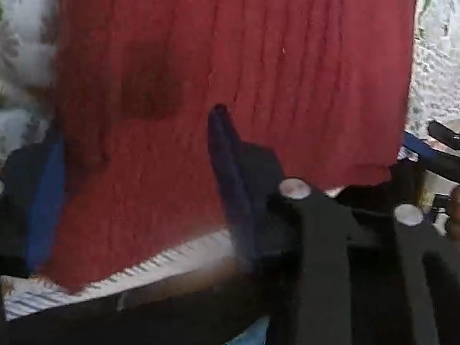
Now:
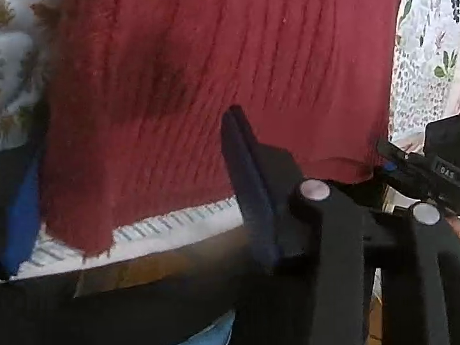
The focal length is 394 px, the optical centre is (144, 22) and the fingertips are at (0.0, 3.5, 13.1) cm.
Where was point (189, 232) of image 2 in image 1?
[199, 253]
